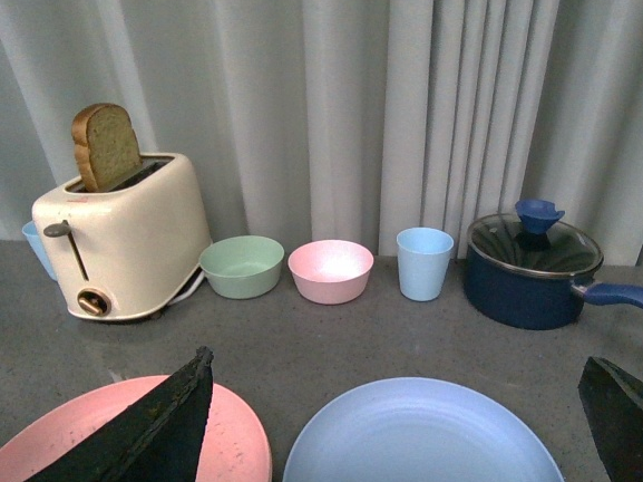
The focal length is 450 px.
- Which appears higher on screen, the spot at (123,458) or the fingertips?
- The fingertips are higher in the image.
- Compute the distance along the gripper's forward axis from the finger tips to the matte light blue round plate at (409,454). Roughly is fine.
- 18 centimeters along the approach axis.
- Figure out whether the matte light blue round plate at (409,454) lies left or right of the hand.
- For the matte light blue round plate at (409,454), it's right.
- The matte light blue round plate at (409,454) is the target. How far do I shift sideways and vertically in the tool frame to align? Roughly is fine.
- The in-plane displacement from the gripper axis to the matte light blue round plate at (409,454) amounts to 4 centimeters right and 26 centimeters down.
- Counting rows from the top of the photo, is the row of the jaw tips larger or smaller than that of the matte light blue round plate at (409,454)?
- The row number is smaller for the jaw tips.
